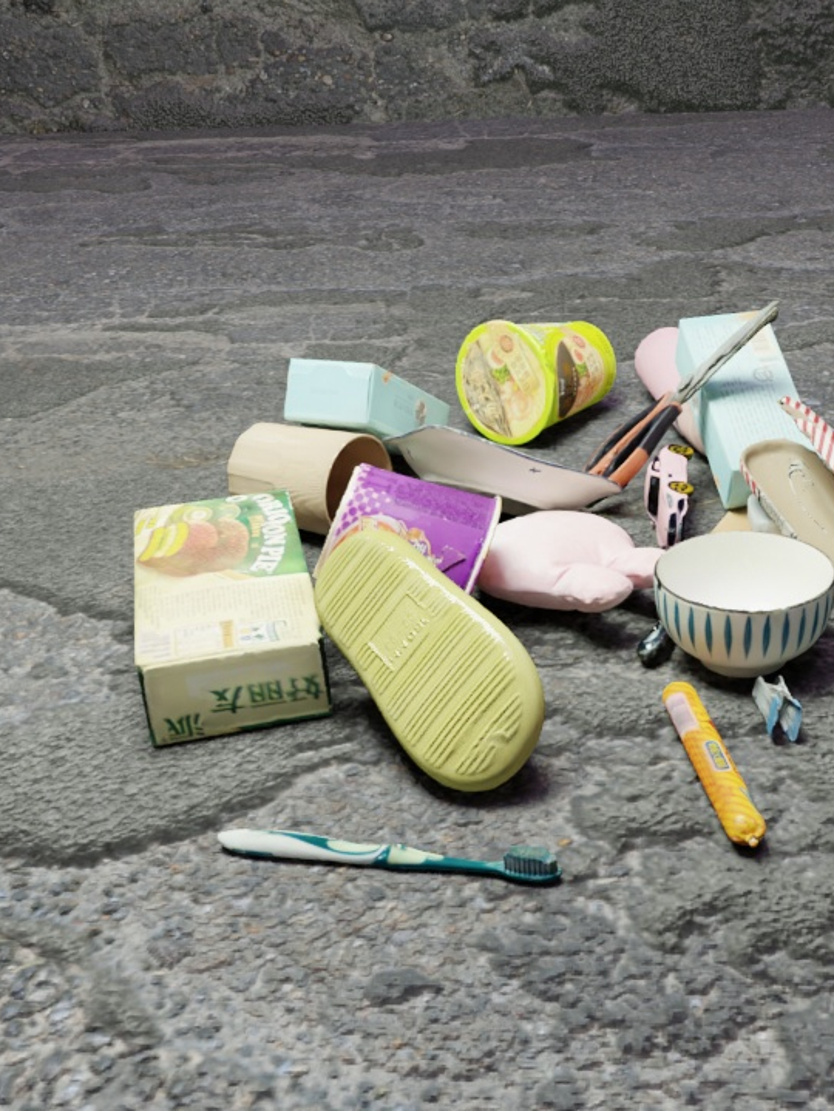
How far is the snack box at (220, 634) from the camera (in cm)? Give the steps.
Edge pixels: (200, 500), (243, 730)
Physical span across the view ≈ 15.9 cm
Apparent span = √((243 − 200)² + (730 − 500)²) = 234 px
Focal length ≈ 1420 px
Distance from the camera = focal length × physical span ÷ apparent span = 1420 × 15.9 ÷ 234 = 96.5 cm
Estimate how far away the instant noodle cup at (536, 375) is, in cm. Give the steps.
Edge pixels: (456, 380), (615, 380)
Physical span across the view ≈ 14.6 cm
Apparent span = 615 − 456 = 159 px
Distance from the camera = focal length × physical span ÷ apparent span = 1420 × 14.6 ÷ 159 = 130.4 cm
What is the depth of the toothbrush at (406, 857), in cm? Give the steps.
Edge pixels: (220, 844), (560, 865)
Physical span across the view ≈ 18.0 cm
Apparent span = √((560 − 220)² + (865 − 844)²) = 341 px
Distance from the camera = focal length × physical span ÷ apparent span = 1420 × 18.0 ÷ 341 = 75.0 cm
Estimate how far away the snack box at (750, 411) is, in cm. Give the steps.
Edge pixels: (684, 318), (745, 506)
Physical span across the view ≈ 16.0 cm
Apparent span = √((745 − 684)² + (506 − 318)²) = 198 px
Distance from the camera = focal length × physical span ÷ apparent span = 1420 × 16.0 ÷ 198 = 114.7 cm
